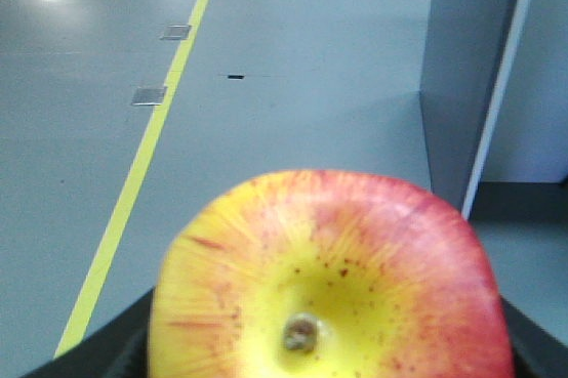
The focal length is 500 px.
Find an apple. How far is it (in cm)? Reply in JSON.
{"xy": [328, 315], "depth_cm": 9.2}
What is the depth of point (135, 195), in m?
1.66
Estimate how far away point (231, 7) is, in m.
2.43
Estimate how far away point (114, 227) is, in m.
1.57
